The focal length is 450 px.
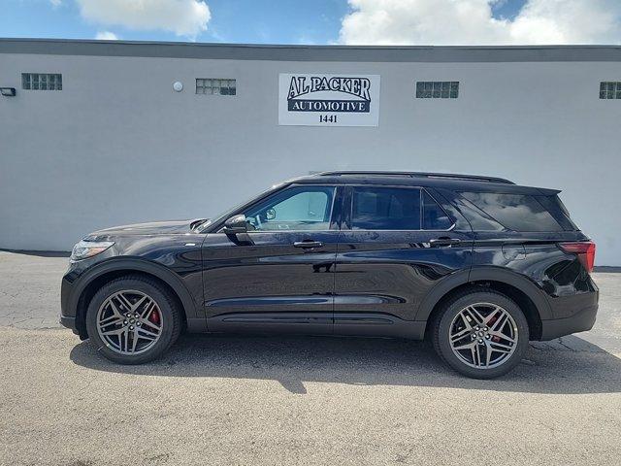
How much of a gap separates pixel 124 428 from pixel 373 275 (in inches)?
88.0

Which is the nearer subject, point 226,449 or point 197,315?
point 226,449

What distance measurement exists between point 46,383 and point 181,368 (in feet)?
3.48

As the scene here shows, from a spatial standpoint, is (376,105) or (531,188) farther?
(376,105)

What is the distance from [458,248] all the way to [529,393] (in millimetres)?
1309

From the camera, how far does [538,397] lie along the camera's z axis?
3.59 metres

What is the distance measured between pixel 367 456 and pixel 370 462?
0.06 m

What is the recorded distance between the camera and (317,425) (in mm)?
3090

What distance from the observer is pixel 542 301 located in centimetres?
388

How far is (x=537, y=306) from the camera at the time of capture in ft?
12.8

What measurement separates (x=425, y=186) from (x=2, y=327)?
486cm

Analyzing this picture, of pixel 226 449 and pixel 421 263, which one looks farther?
pixel 421 263

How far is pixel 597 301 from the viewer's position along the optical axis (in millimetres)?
4062

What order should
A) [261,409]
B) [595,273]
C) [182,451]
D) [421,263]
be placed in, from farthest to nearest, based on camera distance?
[595,273]
[421,263]
[261,409]
[182,451]

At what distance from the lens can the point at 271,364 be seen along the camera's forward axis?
4.14 m

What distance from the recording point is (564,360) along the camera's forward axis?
446cm

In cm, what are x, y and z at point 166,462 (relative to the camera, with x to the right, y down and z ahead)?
(-85, 136, 264)

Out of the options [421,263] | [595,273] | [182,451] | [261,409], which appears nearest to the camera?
[182,451]

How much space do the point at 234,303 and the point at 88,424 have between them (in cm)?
144

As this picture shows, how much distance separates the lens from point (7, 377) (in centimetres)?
372

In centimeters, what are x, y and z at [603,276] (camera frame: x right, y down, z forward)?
(563, 83, 861)

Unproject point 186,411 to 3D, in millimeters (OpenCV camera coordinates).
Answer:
(-899, 1294, 3248)

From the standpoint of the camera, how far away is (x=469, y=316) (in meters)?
3.96
